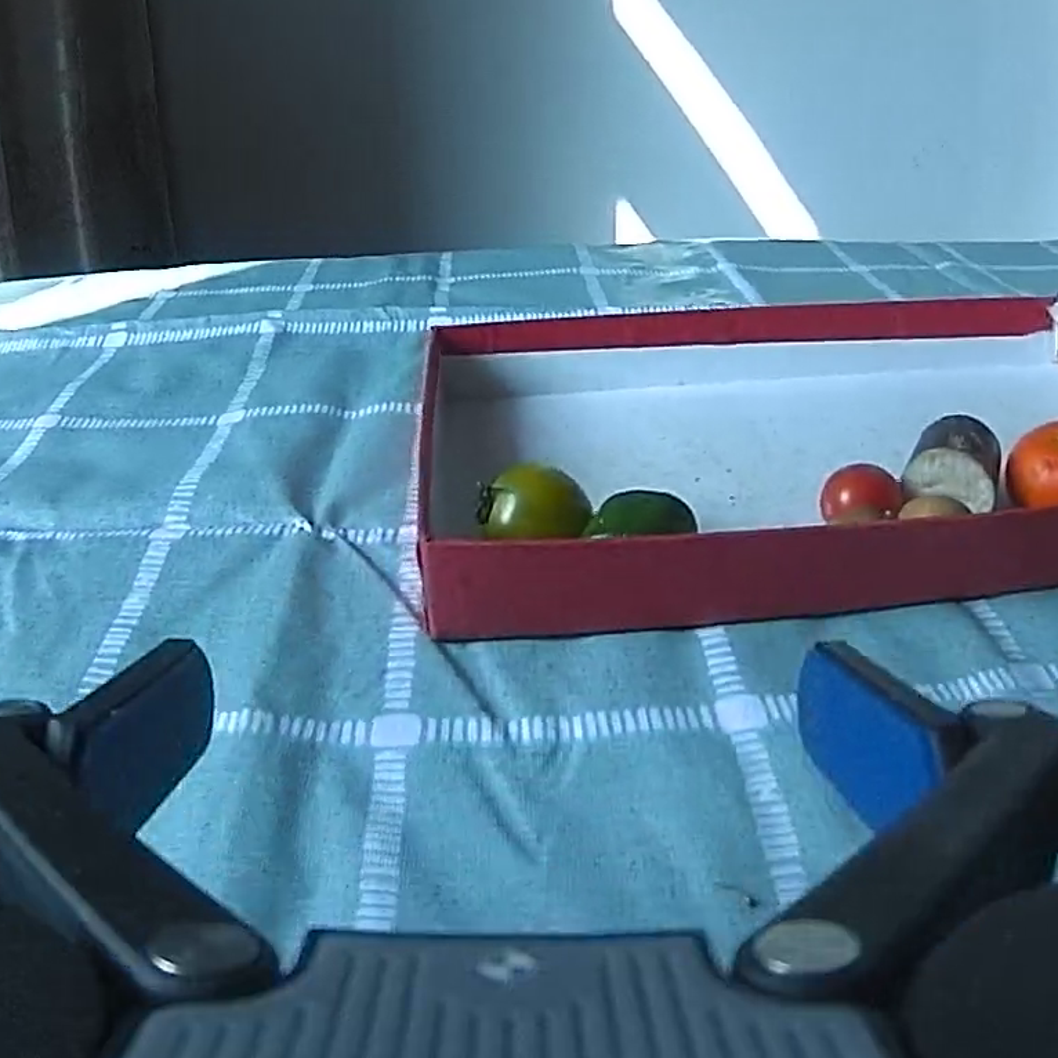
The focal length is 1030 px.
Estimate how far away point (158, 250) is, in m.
1.353
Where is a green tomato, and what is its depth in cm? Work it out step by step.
Pixel: (533, 497)
Opposite edges: (478, 500), (587, 500)
Apparent size = 587 - 478 = 109 px
Real size: about 3.3 cm
Depth = focal length * real size / apparent size = 1030 * 3.3 / 109 = 31.2 cm
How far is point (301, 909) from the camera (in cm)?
20.0
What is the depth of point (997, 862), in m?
0.073
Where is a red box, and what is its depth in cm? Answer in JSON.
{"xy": [732, 410], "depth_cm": 43.0}
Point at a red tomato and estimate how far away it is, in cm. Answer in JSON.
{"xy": [863, 492], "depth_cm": 32.2}
